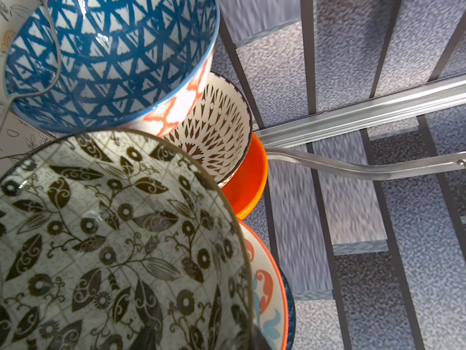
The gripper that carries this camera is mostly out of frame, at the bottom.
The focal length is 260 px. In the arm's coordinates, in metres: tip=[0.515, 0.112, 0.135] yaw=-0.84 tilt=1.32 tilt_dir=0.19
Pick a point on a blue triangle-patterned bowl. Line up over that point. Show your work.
Blue triangle-patterned bowl: pixel (136, 15)
Where the gripper would land: (118, 340)
Error right in the image ~ -0.031 m (as if seen from straight overhead; perspective puts the point's pixel right of the landing spot)
Error up in the image ~ 0.180 m
Image right, in the arm's axes = (cos(yaw), sin(yaw)) = (cos(-0.84), sin(-0.84)) = (0.667, -0.745)
Image up, in the arm's axes = (-sin(yaw), cos(yaw)) = (0.745, 0.667)
Move = error right * image right + error up * image up = -0.031 * (0.667, -0.745) + 0.180 * (0.745, 0.667) = (0.113, 0.143) m
New position = tip + move = (0.515, 0.112) + (0.113, 0.143) = (0.628, 0.255) m
Distance to move = sqrt(0.113**2 + 0.143**2) = 0.182 m
Already lined up (within 0.02 m)? 0.182 >= 0.02, so no
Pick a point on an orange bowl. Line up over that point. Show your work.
Orange bowl: pixel (243, 190)
Where the gripper would land: (118, 340)
Error right in the image ~ 0.122 m
Error up in the image ~ 0.127 m
Image right, in the arm's axes = (cos(yaw), sin(yaw)) = (cos(-0.84), sin(-0.84)) = (0.667, -0.745)
Image up, in the arm's axes = (-sin(yaw), cos(yaw)) = (0.745, 0.667)
Move = error right * image right + error up * image up = 0.122 * (0.667, -0.745) + 0.127 * (0.745, 0.667) = (0.176, -0.006) m
New position = tip + move = (0.515, 0.112) + (0.176, -0.006) = (0.691, 0.106) m
Distance to move = sqrt(0.176**2 + (-0.006)**2) = 0.176 m
Already lined up (within 0.02 m)? 0.176 >= 0.02, so no
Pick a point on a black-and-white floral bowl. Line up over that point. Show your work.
Black-and-white floral bowl: pixel (108, 219)
Where the gripper would land: (118, 340)
Error right in the image ~ -0.013 m
Error up in the image ~ 0.048 m
Image right, in the arm's axes = (cos(yaw), sin(yaw)) = (cos(-0.84), sin(-0.84)) = (0.667, -0.745)
Image up, in the arm's axes = (-sin(yaw), cos(yaw)) = (0.745, 0.667)
Move = error right * image right + error up * image up = -0.013 * (0.667, -0.745) + 0.048 * (0.745, 0.667) = (0.027, 0.042) m
New position = tip + move = (0.515, 0.112) + (0.027, 0.042) = (0.542, 0.154) m
Distance to move = sqrt(0.027**2 + 0.042**2) = 0.050 m
Already lined up (within 0.02 m)? 0.050 >= 0.02, so no
